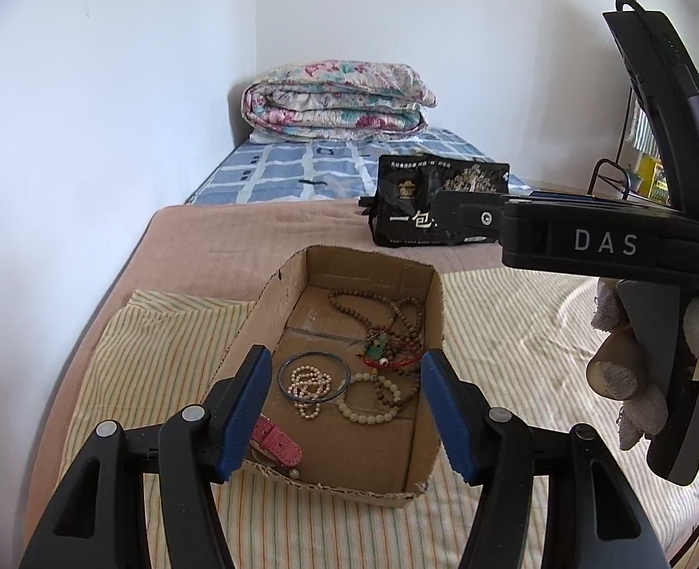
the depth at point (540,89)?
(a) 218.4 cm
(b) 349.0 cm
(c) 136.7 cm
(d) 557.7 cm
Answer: (c) 136.7 cm
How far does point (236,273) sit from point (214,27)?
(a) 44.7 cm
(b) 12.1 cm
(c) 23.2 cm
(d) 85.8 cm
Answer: (d) 85.8 cm
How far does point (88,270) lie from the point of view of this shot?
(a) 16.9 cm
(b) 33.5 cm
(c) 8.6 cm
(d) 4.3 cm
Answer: (b) 33.5 cm
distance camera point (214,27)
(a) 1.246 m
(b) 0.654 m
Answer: (b) 0.654 m
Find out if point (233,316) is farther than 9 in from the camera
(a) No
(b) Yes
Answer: (b) Yes
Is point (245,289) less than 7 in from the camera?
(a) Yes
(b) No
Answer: (b) No
